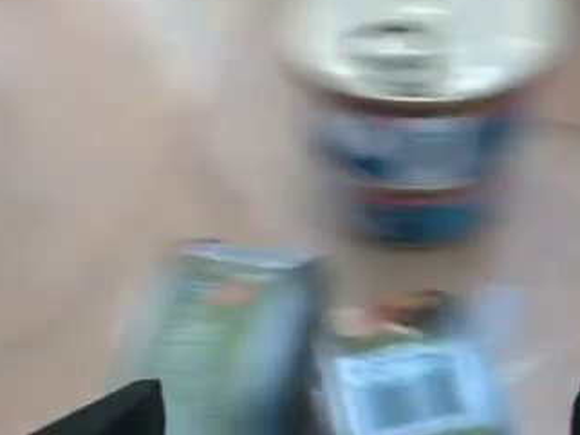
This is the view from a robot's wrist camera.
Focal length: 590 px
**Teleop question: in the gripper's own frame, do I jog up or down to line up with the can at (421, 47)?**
up

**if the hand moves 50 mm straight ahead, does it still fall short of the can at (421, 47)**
yes

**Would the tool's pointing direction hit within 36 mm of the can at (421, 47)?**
no

